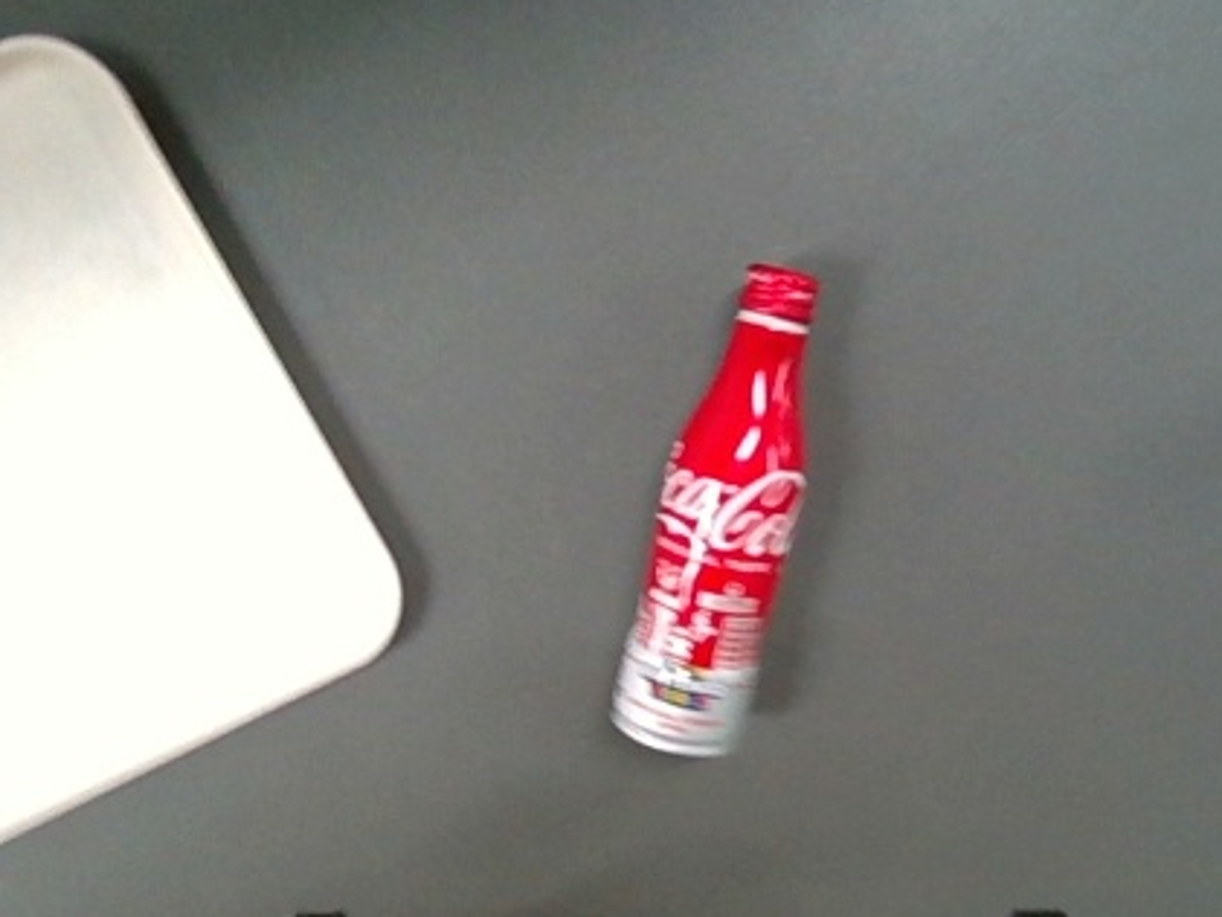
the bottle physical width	0.053 meters
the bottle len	0.186 meters
